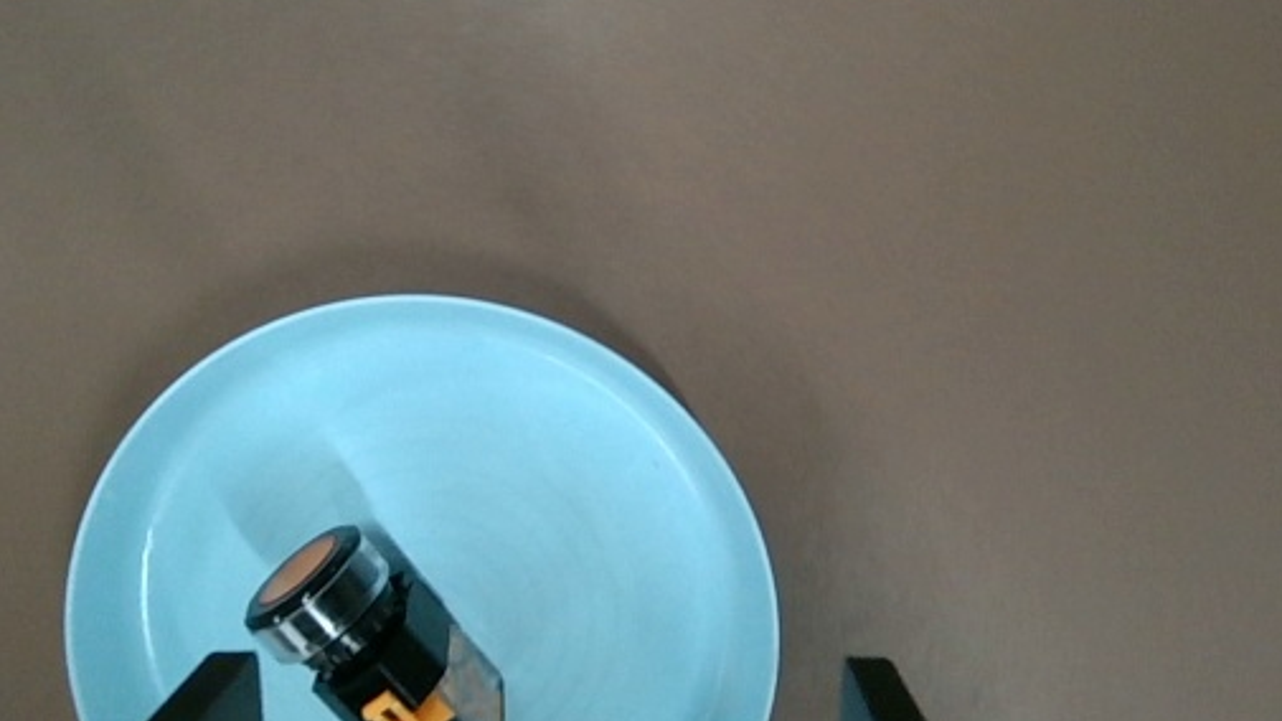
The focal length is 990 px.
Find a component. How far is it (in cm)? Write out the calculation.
Location: (341, 608)
Opposite edges: (332, 708), (447, 613)
Apparent span = √((447 − 332)² + (708 − 613)²) = 149 px
Physical span ≈ 3.8 cm
Depth = focal length × physical span ÷ apparent span = 990 × 3.8 ÷ 149 = 25.2 cm
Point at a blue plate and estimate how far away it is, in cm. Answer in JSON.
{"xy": [557, 493], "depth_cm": 26.6}
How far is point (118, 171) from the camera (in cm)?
25.5
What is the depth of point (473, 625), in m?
0.272
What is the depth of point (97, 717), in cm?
25.9
